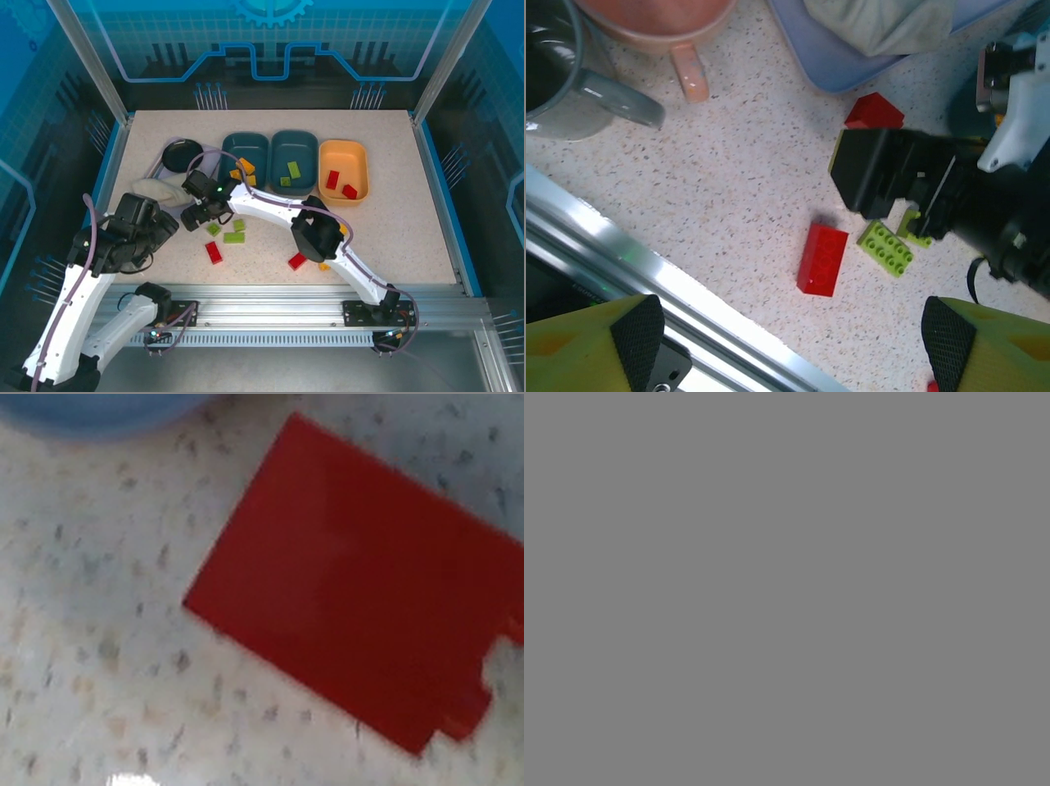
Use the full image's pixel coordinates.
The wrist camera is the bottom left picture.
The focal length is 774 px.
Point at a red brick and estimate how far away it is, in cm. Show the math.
Location: (365, 584)
Endpoints: (238, 506), (483, 660)
Size in pixels = sqrt((483 - 238)^2 + (660 - 506)^2) = 289 px
True size ≈ 3.8 cm
Distance from the camera = focal length * true size / size in pixels = 774 * 3.8 / 289 = 10.2 cm
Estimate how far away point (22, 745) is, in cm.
14.7
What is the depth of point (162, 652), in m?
0.141
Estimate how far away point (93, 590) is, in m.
0.143
